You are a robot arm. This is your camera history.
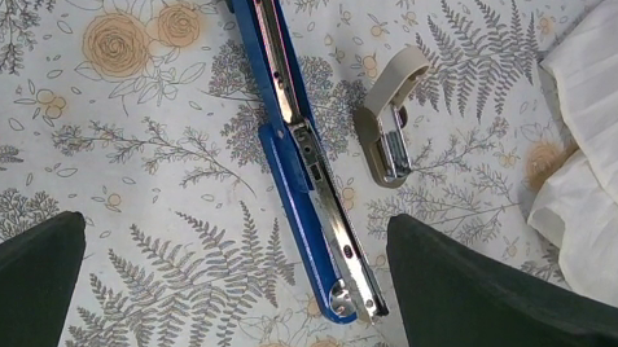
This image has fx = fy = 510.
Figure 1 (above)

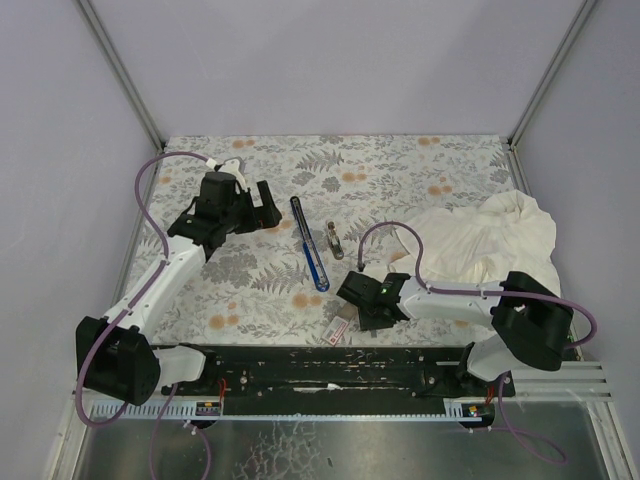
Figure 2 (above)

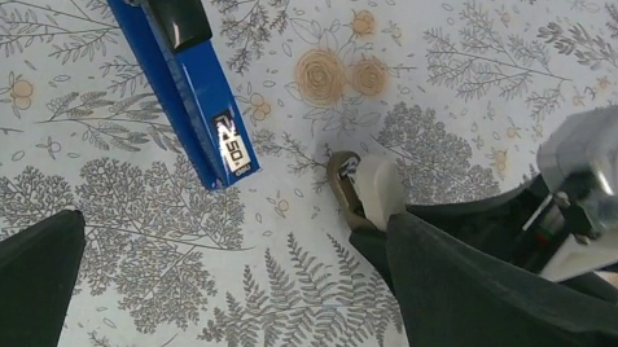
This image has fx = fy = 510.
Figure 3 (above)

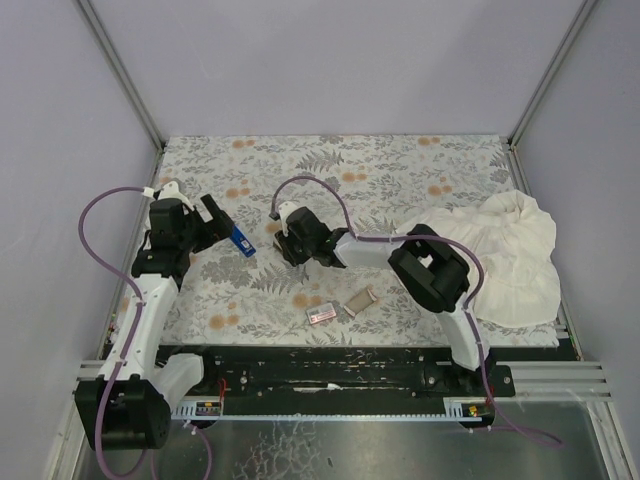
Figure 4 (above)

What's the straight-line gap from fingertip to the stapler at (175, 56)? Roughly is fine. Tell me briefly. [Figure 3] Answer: The gap is 14 cm.
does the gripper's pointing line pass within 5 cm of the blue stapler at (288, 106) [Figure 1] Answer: No
